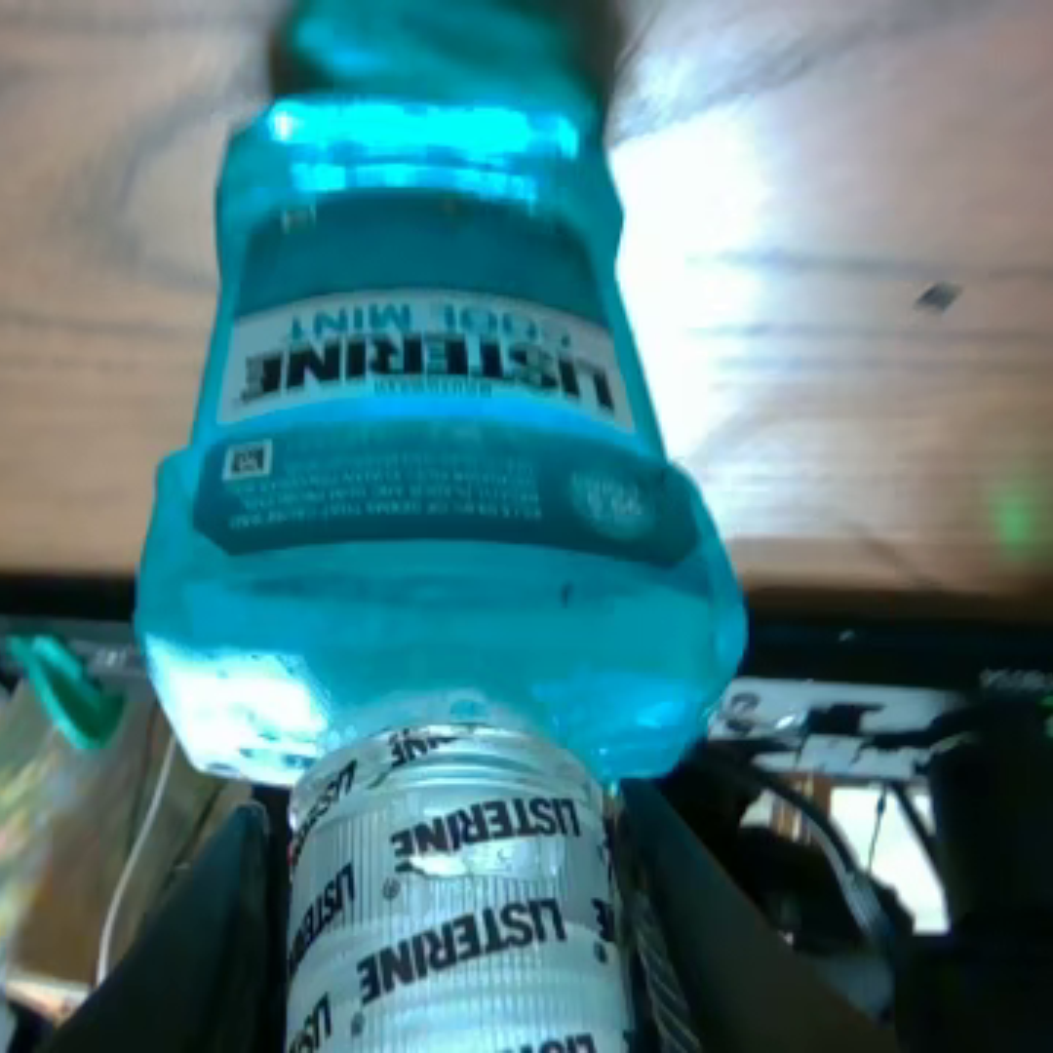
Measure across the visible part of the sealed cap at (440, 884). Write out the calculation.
Actual size ~ 2.7 cm
Endpoints: (291, 884), (618, 884)
Apparent size = 618 - 291 = 327 px
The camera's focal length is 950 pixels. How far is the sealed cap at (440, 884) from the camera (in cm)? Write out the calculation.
Depth = focal length * actual size / apparent size = 950 * 2.7 / 327 = 7.8 cm
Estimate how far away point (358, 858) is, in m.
0.075
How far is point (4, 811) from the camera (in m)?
1.487
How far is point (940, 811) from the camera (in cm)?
29.4
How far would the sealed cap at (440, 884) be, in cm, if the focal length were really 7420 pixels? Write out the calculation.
Depth = focal length * actual size / apparent size = 7420 * 2.7 / 327 = 61.3 cm
